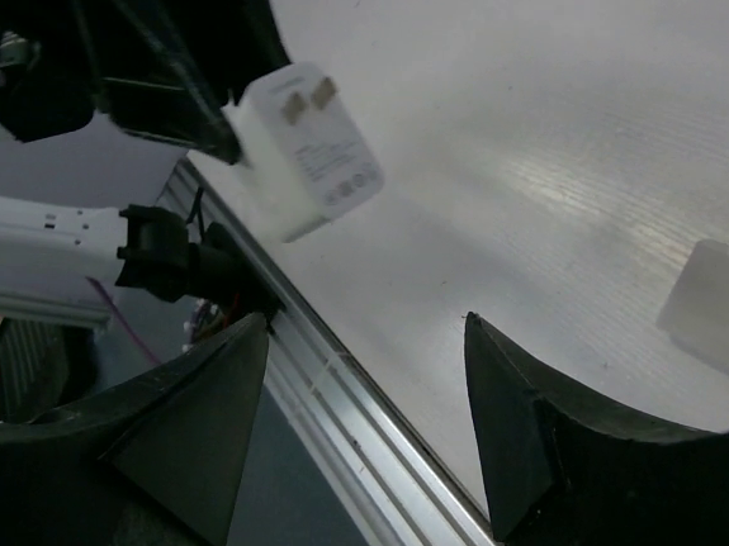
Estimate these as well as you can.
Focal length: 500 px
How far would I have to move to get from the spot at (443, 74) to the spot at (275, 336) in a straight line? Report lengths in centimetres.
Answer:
32.7 cm
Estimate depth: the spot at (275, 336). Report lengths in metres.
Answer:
0.557 m
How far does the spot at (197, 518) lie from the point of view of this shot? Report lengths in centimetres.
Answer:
9.7 cm
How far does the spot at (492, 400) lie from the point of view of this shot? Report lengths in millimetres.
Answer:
107 mm
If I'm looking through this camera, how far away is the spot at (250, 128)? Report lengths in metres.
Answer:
0.177 m
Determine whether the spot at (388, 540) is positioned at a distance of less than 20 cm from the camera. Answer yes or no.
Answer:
no
